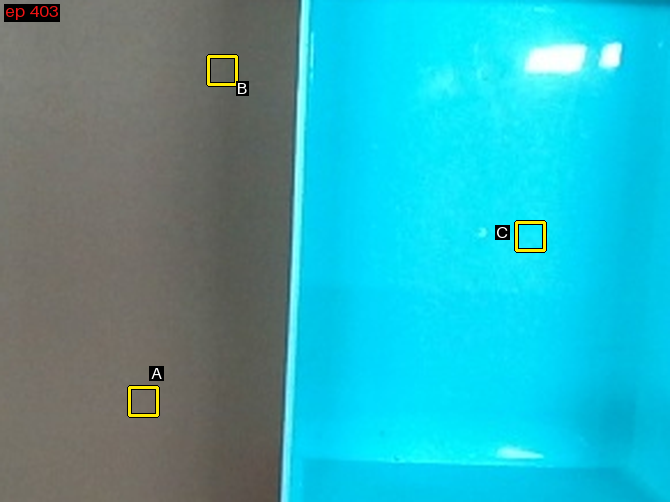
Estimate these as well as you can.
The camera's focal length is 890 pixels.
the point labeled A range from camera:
0.565m
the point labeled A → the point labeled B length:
0.216m
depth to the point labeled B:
0.552m
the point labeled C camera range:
0.579m
